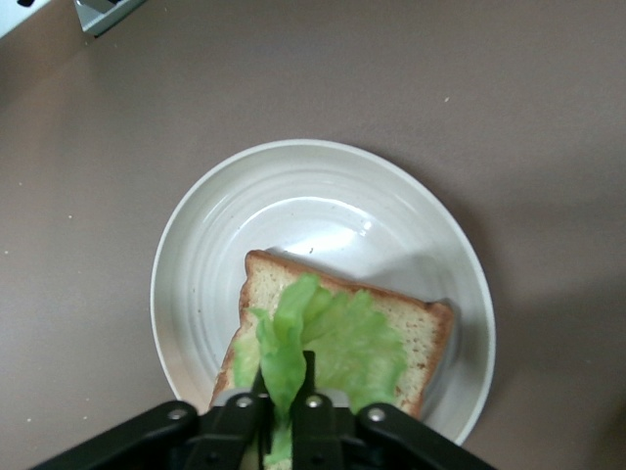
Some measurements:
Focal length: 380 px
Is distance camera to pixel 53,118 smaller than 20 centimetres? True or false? False
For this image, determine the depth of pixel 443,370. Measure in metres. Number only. 0.193
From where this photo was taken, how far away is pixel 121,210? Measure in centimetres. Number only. 27.7
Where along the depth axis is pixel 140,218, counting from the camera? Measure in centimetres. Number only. 27.1
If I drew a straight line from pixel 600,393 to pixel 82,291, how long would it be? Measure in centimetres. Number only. 34.5
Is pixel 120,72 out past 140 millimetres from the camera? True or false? True
